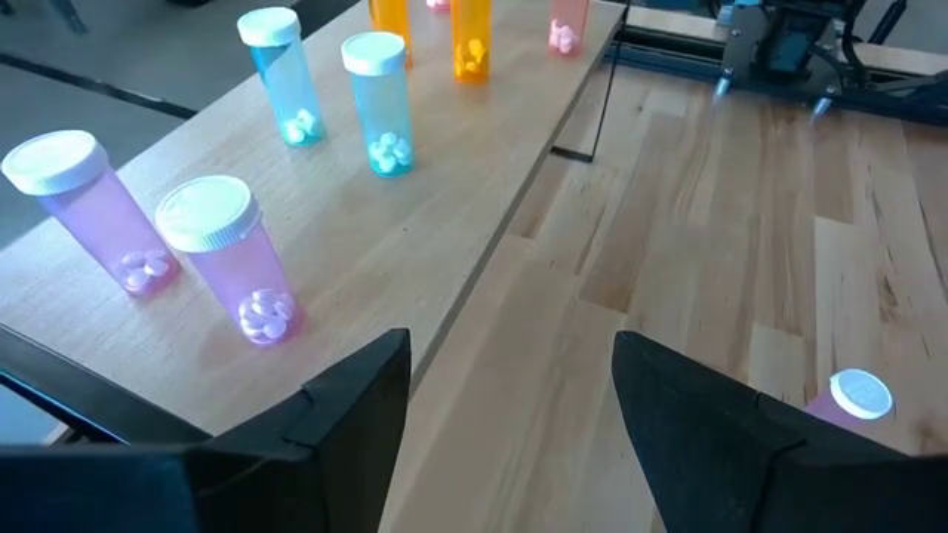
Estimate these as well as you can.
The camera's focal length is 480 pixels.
Which way, leftward or rightward in the camera's view, must the orange bottle at (471, 57) be slid to knock into the white cap at (209, 212)? Leftward
From the wrist camera's view, if the gripper slides right, is it moving away from or toward the white cap at (209, 212)? Away from
Where would the pink bottle at (57, 169) land, bottom or top, once the image is given a quarter-turn counterclockwise? Bottom
Someone ordered these by distance from the lens, farthest first: the orange bottle at (471, 57), then the pink bottle at (57, 169). Is that wrong or correct? Correct
Moving the pink bottle at (57, 169) only sideways to close the gap with the orange bottle at (471, 57), does it go right or left? Right
